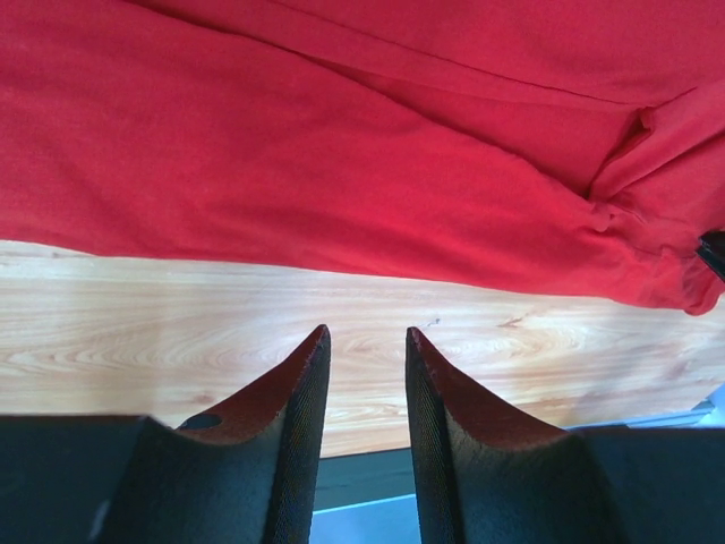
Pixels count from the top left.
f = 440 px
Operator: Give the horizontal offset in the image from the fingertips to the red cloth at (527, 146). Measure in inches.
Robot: Maybe 4 in right.
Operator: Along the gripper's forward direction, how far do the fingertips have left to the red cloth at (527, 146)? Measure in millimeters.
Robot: That'd be 147 mm.
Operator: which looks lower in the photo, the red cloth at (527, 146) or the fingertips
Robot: The fingertips are lower in the photo.
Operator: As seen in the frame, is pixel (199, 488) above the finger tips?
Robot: No.
